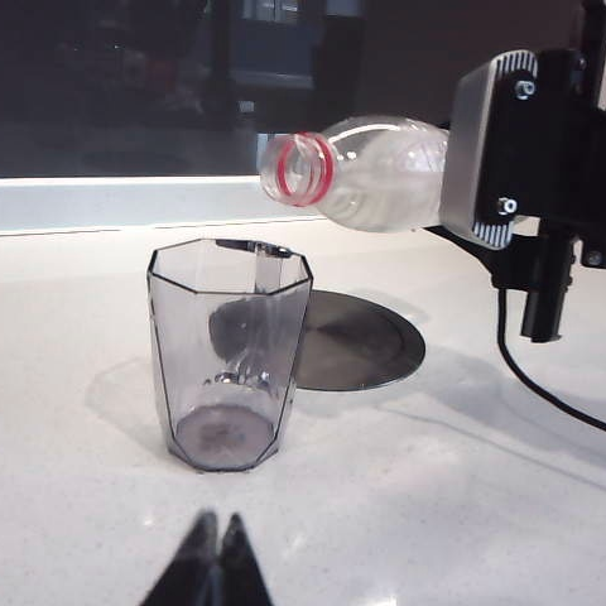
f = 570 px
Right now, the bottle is 21.5 cm from the gripper tips.
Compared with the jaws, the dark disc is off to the right.
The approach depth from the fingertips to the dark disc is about 29.6 cm.
